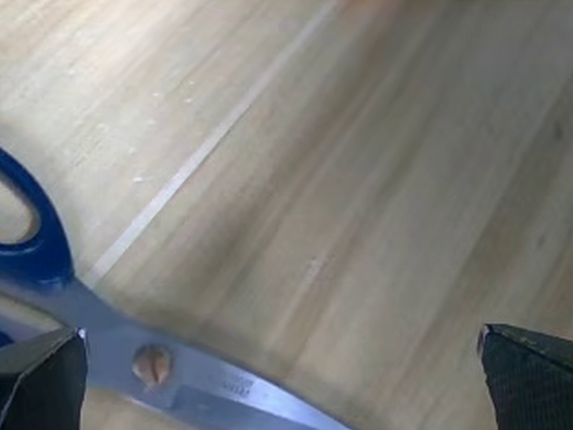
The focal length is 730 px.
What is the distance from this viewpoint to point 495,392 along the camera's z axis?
0.347ft

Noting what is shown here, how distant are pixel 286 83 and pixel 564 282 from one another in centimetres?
9.9

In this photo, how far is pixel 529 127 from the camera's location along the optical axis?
0.23 metres

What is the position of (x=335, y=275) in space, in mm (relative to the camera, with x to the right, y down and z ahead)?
(13, 16, 192)

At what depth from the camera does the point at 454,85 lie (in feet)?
0.78

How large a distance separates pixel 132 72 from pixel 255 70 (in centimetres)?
3.7

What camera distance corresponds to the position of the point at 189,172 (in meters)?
0.20

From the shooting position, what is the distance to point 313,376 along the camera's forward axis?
6.90 inches

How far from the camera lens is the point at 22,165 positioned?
0.19 meters

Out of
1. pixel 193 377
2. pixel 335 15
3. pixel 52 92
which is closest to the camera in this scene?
pixel 193 377

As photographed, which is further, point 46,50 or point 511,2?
point 511,2

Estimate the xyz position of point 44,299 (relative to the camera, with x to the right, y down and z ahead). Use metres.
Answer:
(-0.058, 0.020, 0.167)

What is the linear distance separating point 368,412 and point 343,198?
0.06 m

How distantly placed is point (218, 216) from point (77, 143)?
0.145 ft

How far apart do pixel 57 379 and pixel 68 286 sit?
0.275 ft

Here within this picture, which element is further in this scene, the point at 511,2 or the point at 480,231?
the point at 511,2

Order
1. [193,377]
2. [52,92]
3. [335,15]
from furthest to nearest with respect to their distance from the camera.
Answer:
[335,15] > [52,92] > [193,377]

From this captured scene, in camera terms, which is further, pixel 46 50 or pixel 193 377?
pixel 46 50

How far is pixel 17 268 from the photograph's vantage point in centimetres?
16.9

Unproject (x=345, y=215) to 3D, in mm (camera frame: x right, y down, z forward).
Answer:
(16, 0, 204)

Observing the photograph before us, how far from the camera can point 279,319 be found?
0.18m

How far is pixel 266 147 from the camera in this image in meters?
0.21

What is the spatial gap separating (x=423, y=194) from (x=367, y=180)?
17mm
